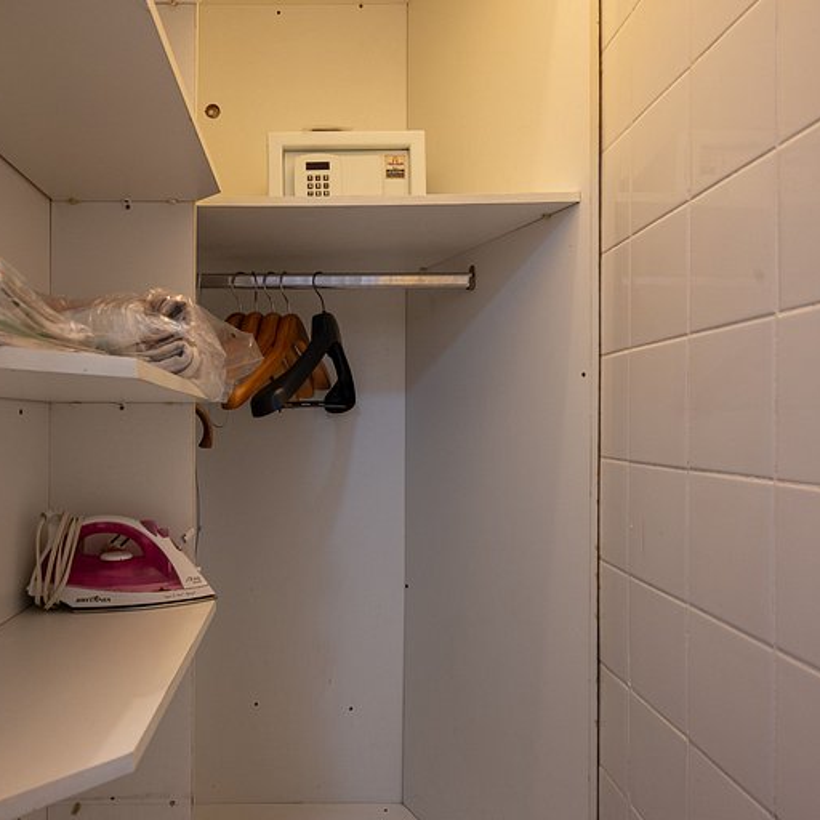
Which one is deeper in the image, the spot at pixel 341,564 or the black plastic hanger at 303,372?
Farther: the spot at pixel 341,564
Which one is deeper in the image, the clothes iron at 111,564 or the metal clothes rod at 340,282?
Farther: the metal clothes rod
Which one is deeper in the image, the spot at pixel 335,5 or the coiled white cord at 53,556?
Farther: the spot at pixel 335,5
